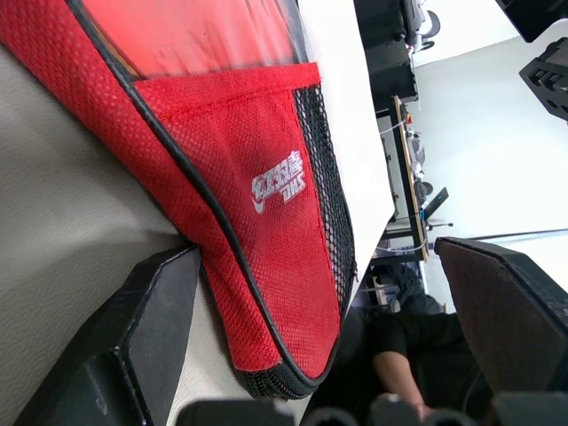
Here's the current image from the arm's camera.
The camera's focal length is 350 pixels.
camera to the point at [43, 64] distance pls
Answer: Around 0.067 m.
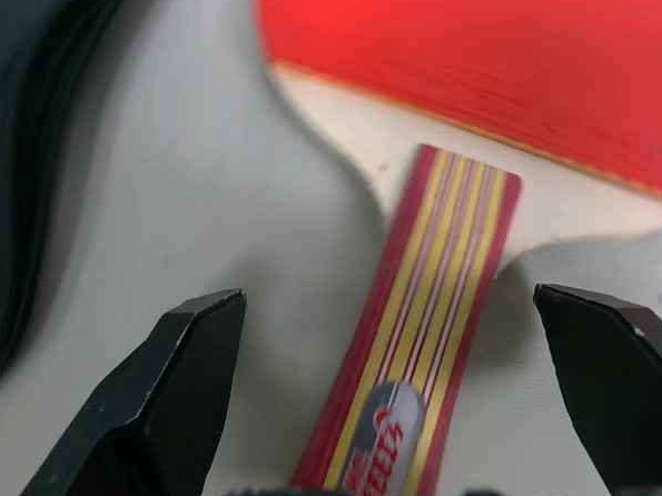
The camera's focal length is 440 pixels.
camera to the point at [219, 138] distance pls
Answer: Around 0.123 m.
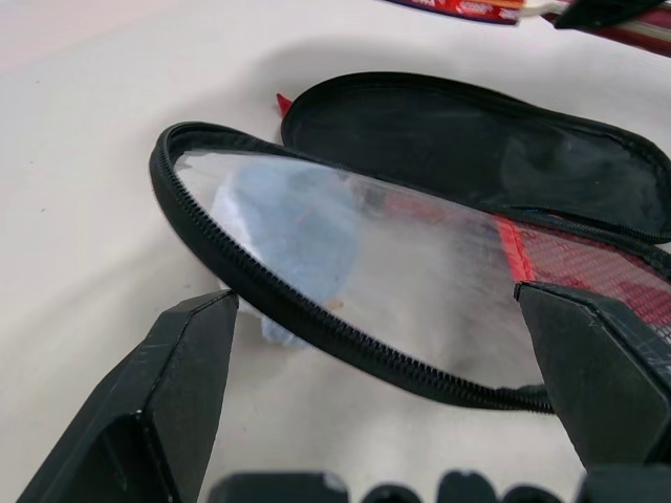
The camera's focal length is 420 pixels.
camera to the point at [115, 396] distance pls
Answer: Around 0.061 m.
